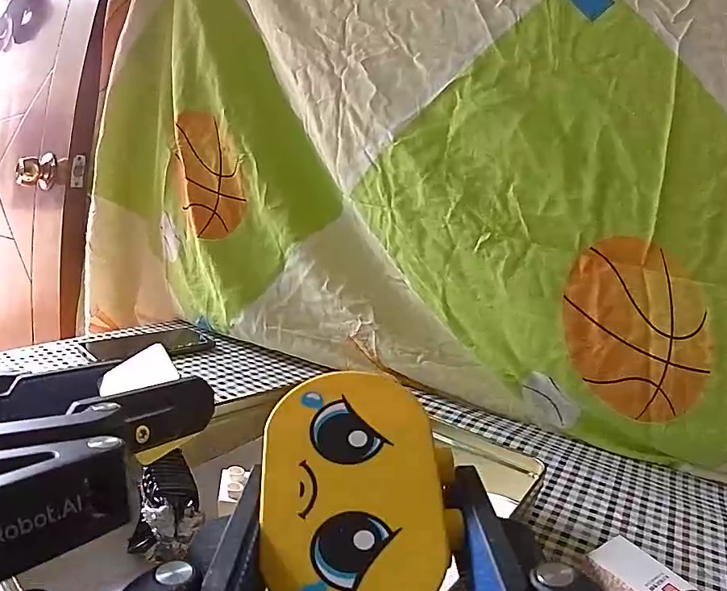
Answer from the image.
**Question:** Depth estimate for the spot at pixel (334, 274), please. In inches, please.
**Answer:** Approximately 21 in.

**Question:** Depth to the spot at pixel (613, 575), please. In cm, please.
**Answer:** Roughly 21 cm from the viewpoint.

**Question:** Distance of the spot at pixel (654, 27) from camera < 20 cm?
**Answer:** No.

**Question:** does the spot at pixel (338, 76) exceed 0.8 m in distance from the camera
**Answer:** No.

